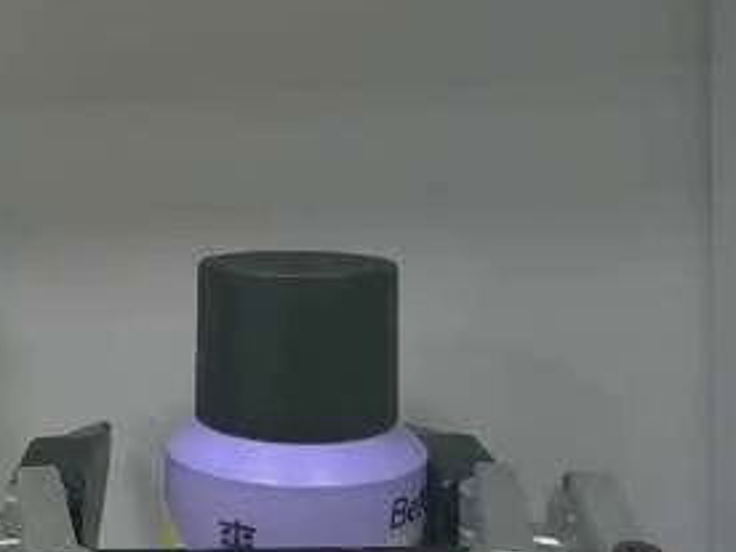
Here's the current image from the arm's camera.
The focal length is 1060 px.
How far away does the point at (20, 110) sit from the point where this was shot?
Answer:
231 mm.
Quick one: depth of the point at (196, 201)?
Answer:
235 mm.
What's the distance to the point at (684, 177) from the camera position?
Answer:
237 mm.
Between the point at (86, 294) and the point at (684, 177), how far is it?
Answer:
134 mm.
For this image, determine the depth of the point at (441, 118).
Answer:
234 mm.
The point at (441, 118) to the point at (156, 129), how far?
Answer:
63 mm.
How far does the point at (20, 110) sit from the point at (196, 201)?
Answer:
46 mm.
